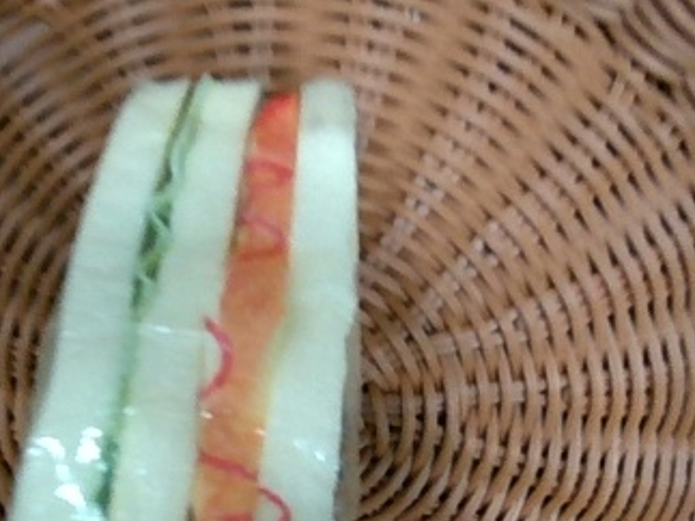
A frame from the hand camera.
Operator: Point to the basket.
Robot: x=566, y=186
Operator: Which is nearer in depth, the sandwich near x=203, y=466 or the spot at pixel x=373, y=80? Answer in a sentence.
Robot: The sandwich near x=203, y=466 is closer.
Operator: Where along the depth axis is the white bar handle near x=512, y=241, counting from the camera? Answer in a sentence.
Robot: This photo doesn't show any white bar handle.
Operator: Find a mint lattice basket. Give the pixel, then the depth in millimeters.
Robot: I don't see a mint lattice basket.
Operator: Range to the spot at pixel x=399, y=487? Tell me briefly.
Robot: Around 207 mm.
